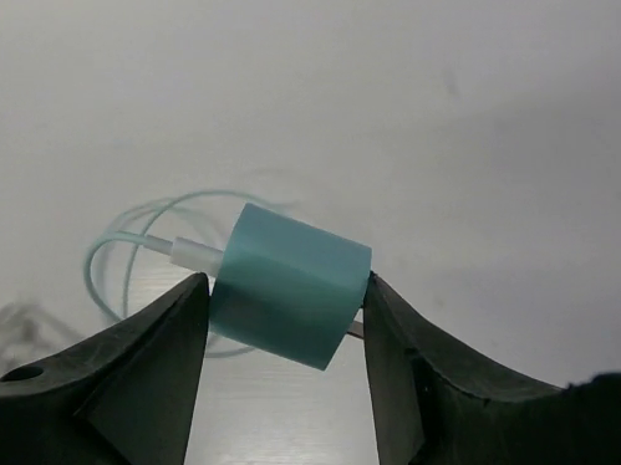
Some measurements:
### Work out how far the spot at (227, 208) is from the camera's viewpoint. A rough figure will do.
383 millimetres.

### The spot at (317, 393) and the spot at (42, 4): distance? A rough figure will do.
433 millimetres.

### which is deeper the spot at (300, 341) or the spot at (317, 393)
The spot at (317, 393).

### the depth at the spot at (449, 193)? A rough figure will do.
343 millimetres.

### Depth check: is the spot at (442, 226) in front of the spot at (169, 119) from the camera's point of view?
Yes.

